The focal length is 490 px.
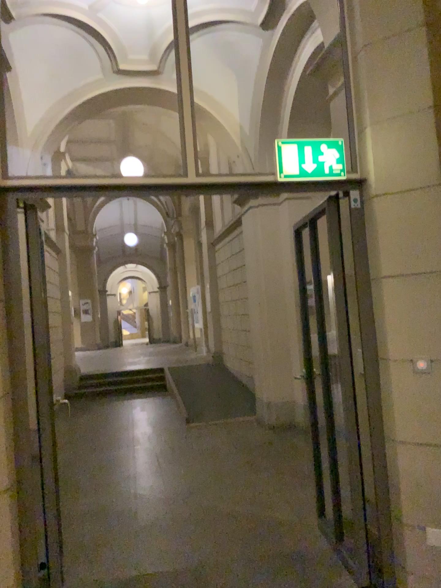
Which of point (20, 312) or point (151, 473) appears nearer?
point (20, 312)

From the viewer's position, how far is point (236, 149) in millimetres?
2502

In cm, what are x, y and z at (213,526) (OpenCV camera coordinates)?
(-4, 164, 339)

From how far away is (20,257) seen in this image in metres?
2.31

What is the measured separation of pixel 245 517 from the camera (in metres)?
3.49

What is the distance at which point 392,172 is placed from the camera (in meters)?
2.38

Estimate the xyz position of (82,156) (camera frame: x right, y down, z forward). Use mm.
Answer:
(-659, -633, 2365)

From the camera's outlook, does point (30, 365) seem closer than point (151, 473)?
Yes

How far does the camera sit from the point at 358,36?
252 cm

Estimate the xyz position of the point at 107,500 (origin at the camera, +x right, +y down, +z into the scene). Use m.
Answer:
(-0.91, 1.73, 3.99)

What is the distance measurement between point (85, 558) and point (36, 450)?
1208mm

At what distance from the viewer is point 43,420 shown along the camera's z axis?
2350 millimetres

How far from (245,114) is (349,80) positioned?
57 cm

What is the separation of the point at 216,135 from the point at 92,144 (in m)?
0.62

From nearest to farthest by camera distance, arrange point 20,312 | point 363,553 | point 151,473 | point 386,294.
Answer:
point 20,312, point 386,294, point 363,553, point 151,473

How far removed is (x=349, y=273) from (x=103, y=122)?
1.47m

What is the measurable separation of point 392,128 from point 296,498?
2.75 metres

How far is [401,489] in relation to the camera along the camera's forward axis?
7.84ft

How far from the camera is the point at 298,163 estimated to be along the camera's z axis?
2482 millimetres

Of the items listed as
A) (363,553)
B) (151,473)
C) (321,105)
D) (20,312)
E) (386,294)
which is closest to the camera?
(20,312)

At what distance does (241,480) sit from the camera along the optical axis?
4.22 m

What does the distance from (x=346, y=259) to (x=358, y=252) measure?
8 centimetres

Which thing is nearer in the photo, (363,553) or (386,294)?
(386,294)
